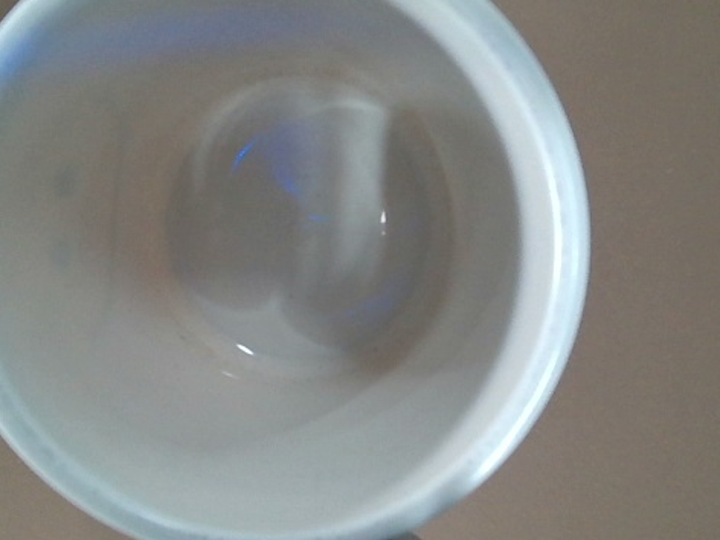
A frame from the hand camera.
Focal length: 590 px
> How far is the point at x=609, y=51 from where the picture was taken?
approximately 22.1 cm
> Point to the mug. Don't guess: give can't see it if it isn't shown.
x=260, y=240
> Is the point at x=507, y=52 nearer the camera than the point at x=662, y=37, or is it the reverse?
the point at x=507, y=52
